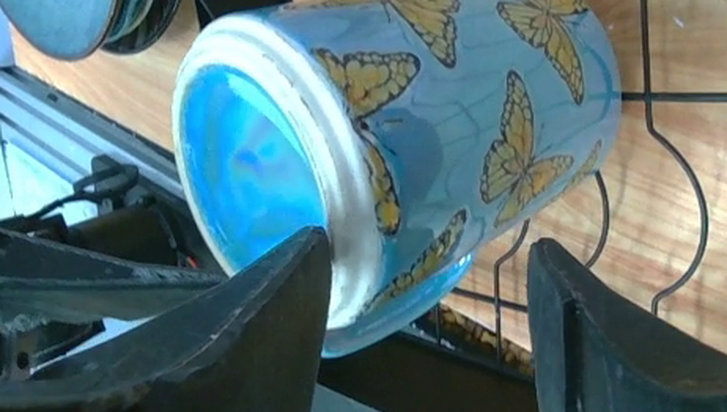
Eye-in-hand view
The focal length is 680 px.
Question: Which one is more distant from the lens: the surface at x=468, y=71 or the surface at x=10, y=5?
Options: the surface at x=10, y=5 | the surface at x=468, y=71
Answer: the surface at x=10, y=5

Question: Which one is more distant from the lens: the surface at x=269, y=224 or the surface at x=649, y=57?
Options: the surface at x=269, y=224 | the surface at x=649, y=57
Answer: the surface at x=649, y=57

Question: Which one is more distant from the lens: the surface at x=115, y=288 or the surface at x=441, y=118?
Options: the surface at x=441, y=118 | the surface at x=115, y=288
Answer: the surface at x=115, y=288

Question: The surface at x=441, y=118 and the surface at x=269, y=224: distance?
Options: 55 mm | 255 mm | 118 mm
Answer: 55 mm

